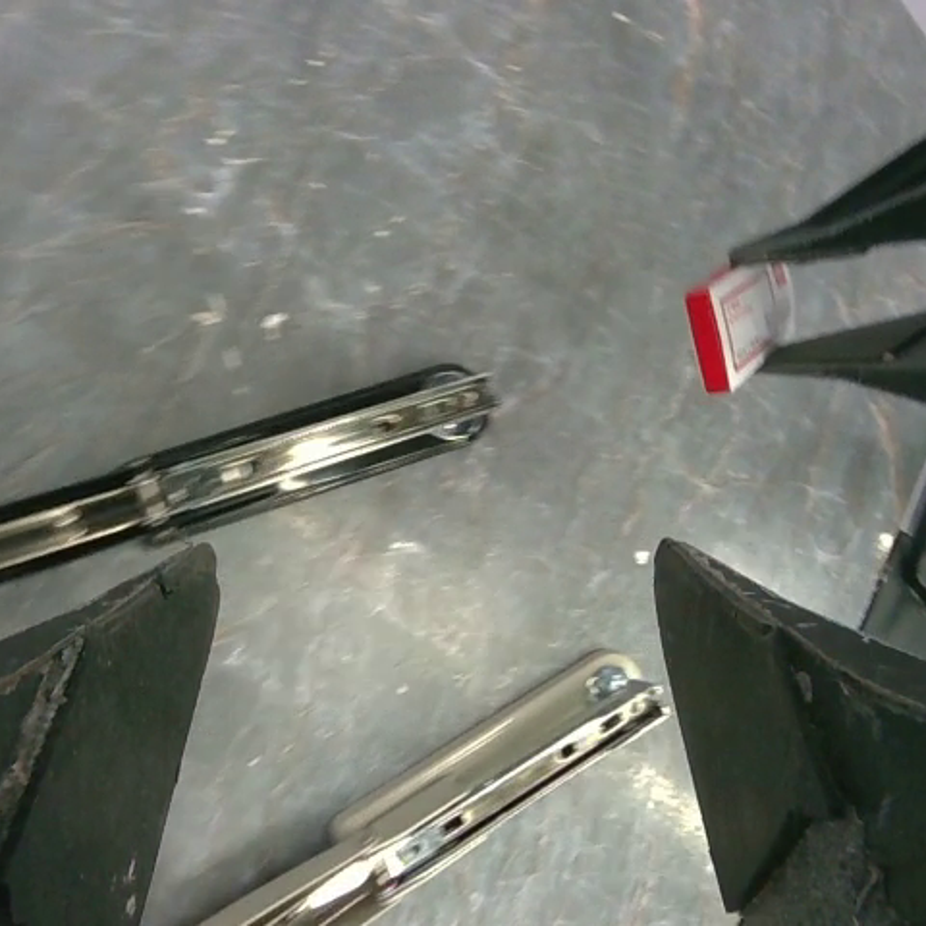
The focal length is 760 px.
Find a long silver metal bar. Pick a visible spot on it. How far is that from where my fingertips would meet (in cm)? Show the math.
Where the fingertips would meet: at (432, 564), depth ≈ 14.9 cm
Long silver metal bar: at (408, 830), depth ≈ 27.2 cm
Forward = object depth - fingertip depth = 27.2 - 14.9 = 12.3 cm
Right of the fingertips ≈ -1.1 cm
Down from the fingertips ≈ 11.3 cm
Straight-line distance = √(forward² + right² + down²) = √(12.3² + (-1.1)² + 11.3²) = 16.7 cm
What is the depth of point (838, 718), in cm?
7.9
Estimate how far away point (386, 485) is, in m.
0.314
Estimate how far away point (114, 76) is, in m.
0.284
